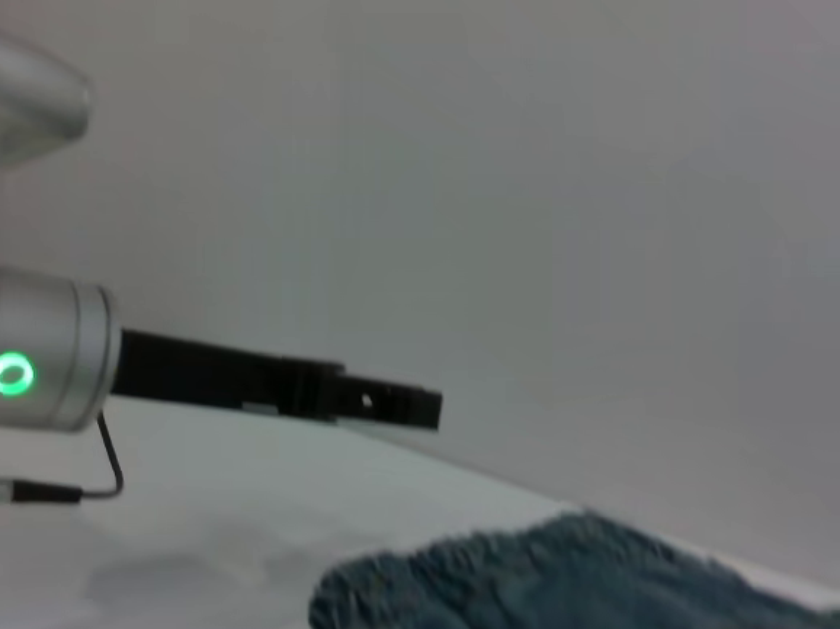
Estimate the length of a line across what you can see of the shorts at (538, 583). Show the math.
Real size ≈ 20.4 cm
Opposite edges: (317, 583), (750, 583)
Size in the image = 750 - 317 = 433 px
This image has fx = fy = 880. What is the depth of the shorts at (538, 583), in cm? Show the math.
Distance = focal length × real size / size in the image = 880 × 20.4 / 433 = 41.5 cm
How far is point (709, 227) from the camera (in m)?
0.461
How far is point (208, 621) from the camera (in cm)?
37.3
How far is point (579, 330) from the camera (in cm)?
52.4
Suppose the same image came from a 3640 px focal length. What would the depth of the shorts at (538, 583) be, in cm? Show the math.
Distance = focal length × real size / size in the image = 3640 × 20.4 / 433 = 171.5 cm
